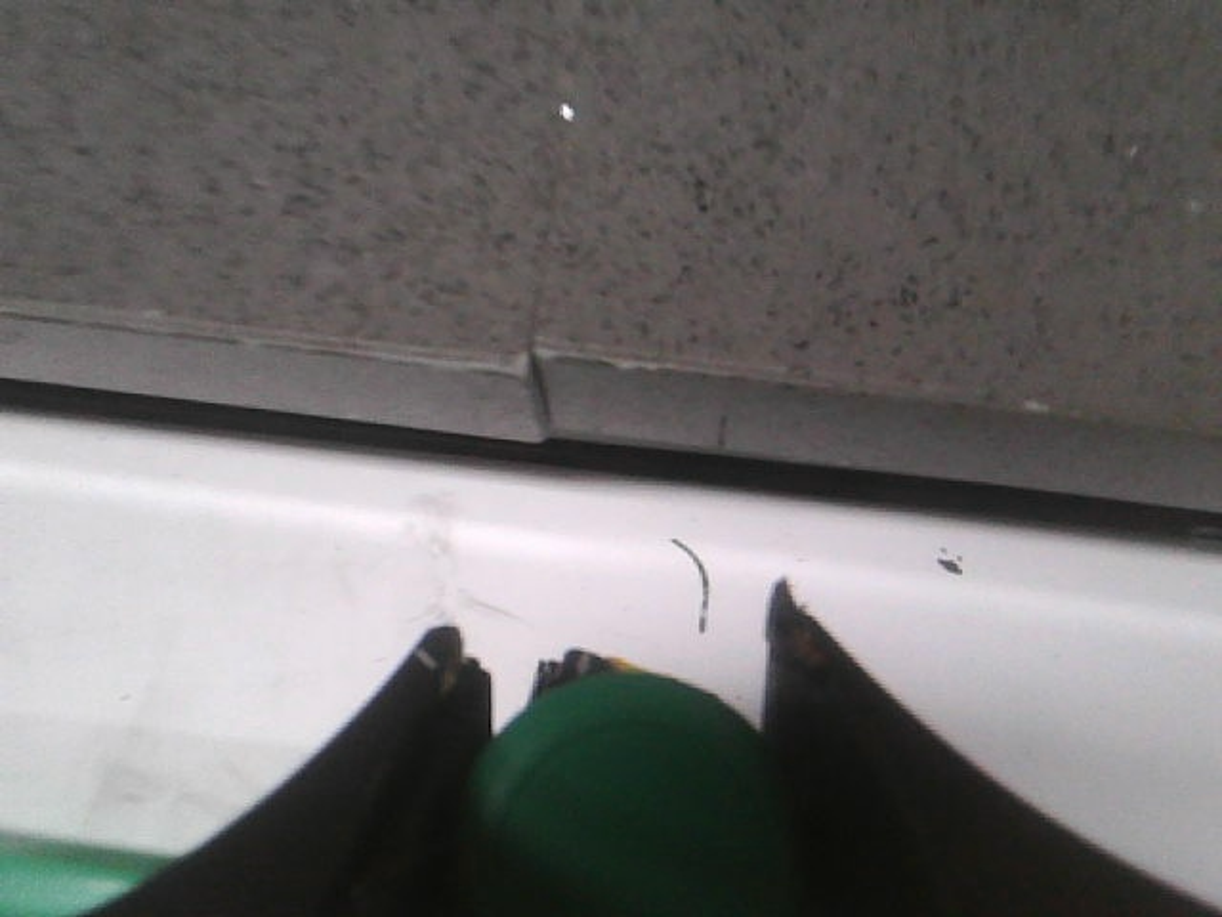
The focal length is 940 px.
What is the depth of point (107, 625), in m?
0.25
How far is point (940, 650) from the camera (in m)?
0.25
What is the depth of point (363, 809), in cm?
7.5
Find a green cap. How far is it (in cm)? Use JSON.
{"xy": [625, 801], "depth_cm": 9.4}
